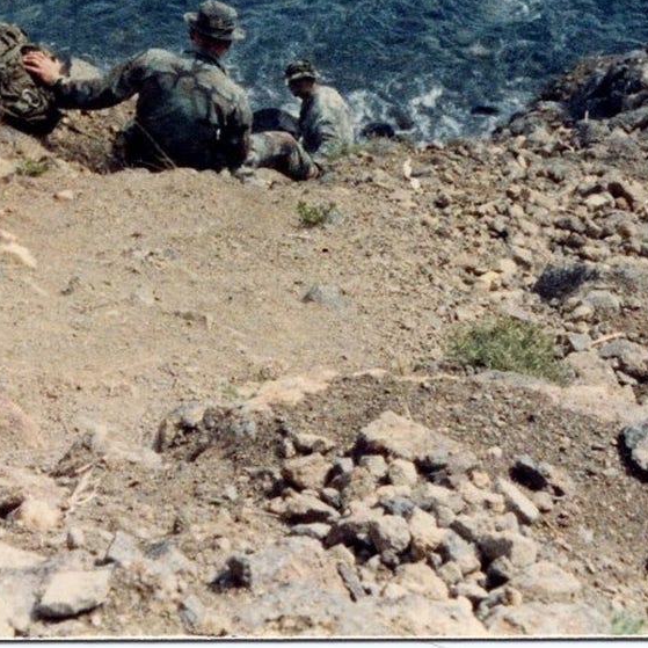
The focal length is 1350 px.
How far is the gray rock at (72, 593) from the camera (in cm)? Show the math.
Opposite edges: (38, 596), (109, 592)
Actual size ≈ 20.0 cm
Apparent size = sqrt((109 - 38)^2 + (596 - 592)^2) = 71 px
Distance = focal length * actual size / apparent size = 1350 * 20.0 / 71 = 380.3 cm
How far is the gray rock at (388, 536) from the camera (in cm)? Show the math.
Opposite edges: (369, 534), (411, 534)
Actual size ≈ 13.2 cm
Apparent size = 411 - 369 = 42 px
Distance = focal length * actual size / apparent size = 1350 * 13.2 / 42 = 424.3 cm
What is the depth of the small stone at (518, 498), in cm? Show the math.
Opposite edges: (497, 478), (536, 522)
Actual size ≈ 19.7 cm
Apparent size = sqrt((536 - 497)^2 + (522 - 478)^2) = 59 px
Distance = focal length * actual size / apparent size = 1350 * 19.7 / 59 = 450.8 cm
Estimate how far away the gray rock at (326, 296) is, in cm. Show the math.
Opposite edges: (303, 294), (346, 304)
Actual size ≈ 22.9 cm
Apparent size = sqrt((346 - 303)^2 + (304 - 294)^2) = 44 px
Distance = focal length * actual size / apparent size = 1350 * 22.9 / 44 = 702.6 cm
